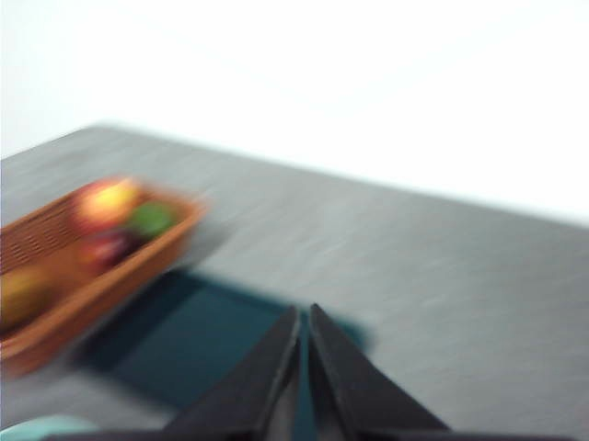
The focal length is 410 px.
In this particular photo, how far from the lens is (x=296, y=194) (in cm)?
71.6

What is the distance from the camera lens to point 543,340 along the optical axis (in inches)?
17.82

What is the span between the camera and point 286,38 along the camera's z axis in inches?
27.84

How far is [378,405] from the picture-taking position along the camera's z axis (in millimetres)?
72

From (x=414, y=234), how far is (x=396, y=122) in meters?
0.203

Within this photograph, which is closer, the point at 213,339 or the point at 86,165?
the point at 213,339

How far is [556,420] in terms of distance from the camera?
37.2 centimetres

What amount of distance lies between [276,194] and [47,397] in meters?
0.436

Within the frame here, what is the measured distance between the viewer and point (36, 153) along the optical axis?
2.715 feet

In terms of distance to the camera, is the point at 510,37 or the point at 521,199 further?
the point at 521,199

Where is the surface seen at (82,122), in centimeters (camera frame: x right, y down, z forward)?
(-52.7, -23.2, 100.1)

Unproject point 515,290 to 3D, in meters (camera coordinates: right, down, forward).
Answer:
(0.267, 0.089, 0.520)

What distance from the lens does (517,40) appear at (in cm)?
57.9

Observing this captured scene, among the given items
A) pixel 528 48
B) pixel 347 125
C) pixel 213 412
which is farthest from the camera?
pixel 347 125

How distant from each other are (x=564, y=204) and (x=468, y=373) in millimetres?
389

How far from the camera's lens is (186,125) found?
34.68 inches

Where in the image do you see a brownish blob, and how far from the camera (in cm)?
(19, 293), 41.7 cm

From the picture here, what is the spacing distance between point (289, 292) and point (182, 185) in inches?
13.13
